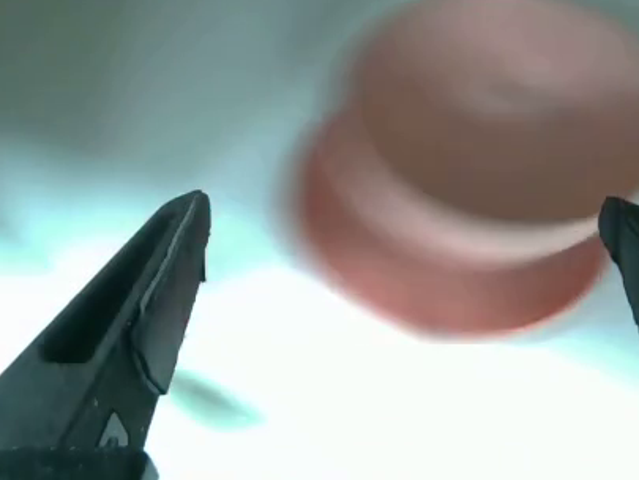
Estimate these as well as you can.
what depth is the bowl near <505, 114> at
254 mm
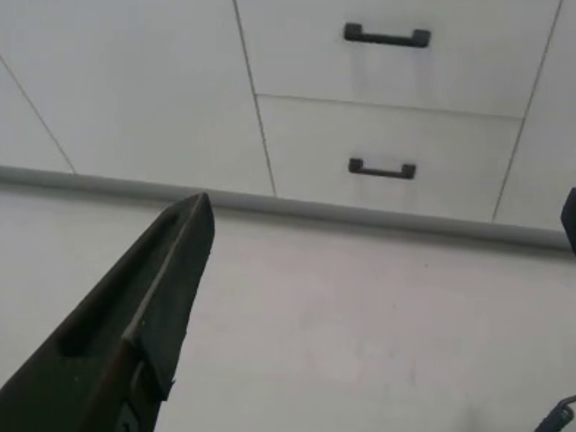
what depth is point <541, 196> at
699 mm
